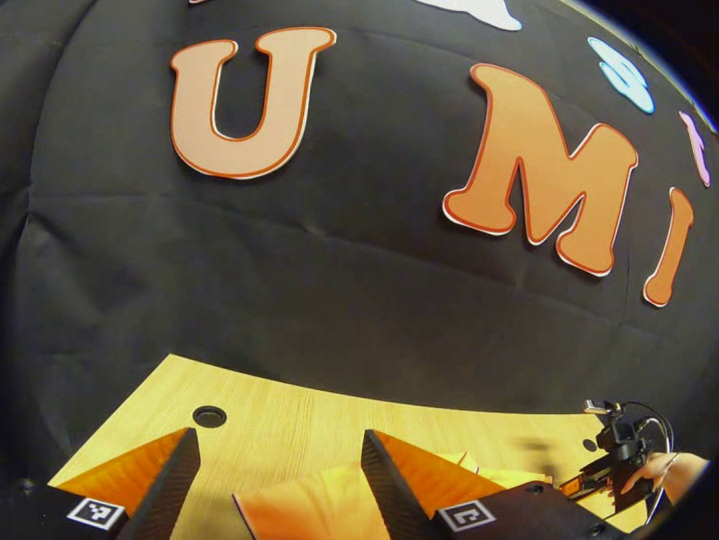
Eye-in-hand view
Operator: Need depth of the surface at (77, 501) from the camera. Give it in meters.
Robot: 0.04 meters
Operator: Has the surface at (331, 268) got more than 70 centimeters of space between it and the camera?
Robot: no
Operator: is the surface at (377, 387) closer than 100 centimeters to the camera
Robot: yes
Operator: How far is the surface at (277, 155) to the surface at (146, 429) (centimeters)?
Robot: 49 centimeters
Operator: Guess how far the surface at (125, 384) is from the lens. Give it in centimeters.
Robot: 46 centimeters
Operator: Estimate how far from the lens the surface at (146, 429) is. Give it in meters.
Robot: 0.31 meters
